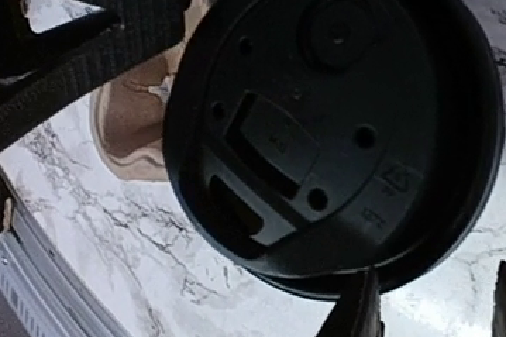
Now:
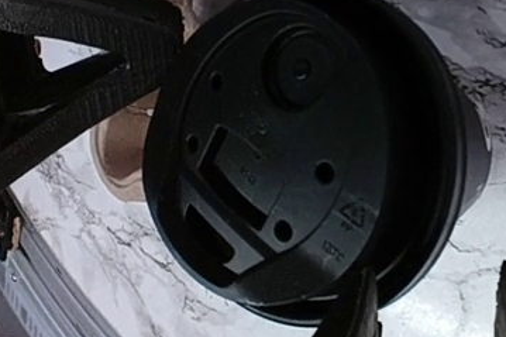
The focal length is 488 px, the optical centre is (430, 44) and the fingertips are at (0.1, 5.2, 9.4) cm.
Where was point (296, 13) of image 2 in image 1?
out of view
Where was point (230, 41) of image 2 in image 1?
[261, 5]
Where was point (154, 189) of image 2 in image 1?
[176, 159]
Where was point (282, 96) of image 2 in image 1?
[318, 60]
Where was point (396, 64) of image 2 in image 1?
[441, 31]
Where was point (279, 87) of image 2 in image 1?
[314, 51]
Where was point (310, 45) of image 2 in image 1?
[348, 9]
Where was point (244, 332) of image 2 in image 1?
[246, 315]
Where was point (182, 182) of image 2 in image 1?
[205, 152]
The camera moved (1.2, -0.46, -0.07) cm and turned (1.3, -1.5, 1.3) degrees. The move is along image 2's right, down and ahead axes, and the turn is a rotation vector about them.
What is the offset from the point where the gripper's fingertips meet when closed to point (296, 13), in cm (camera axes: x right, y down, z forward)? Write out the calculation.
Match in image 1: out of view, so can't triangulate
Depth ≈ 10.6 cm
Right of the camera = (x - centre x) × depth / focal length = (296 - 430) × 10.6 / 488 = -2.9 cm
Down from the camera = (y - centre y) × depth / focal length = (13 - 44) × 10.6 / 488 = -0.7 cm
Offset = (right, down, depth) - fingertips = (-2.9, -0.7, 10.6) - (0.1, 5.2, 9.4) = (-3.0, -5.9, 1.2) cm
Would the fingertips close on that exact spot? no
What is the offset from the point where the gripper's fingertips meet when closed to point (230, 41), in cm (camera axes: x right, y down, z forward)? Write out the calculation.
Match in image 1: (261, 5)
Lens distortion: too large to triangulate
Depth ≈ 11.2 cm
Right of the camera ≈ -4.9 cm
Down from the camera ≈ -0.1 cm
Offset = (right, down, depth) - fingertips = (-4.9, -0.1, 11.2) - (0.1, 5.2, 9.4) = (-5.0, -5.3, 1.8) cm
Would the fingertips close on that exact spot? no
